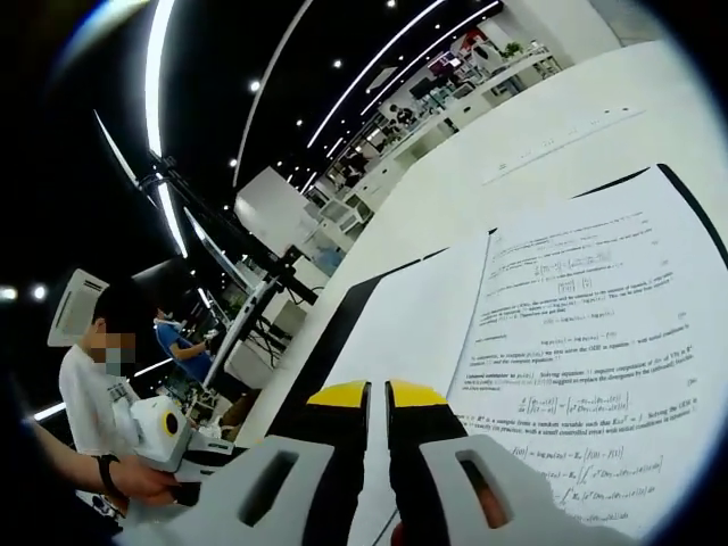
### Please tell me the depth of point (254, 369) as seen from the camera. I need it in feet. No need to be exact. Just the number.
5

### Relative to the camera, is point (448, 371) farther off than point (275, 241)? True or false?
false

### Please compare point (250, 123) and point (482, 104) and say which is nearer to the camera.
point (482, 104)

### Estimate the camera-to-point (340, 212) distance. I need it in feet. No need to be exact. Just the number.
10

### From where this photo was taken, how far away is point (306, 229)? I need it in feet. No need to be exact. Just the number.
14

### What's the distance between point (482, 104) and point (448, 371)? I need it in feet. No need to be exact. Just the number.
7

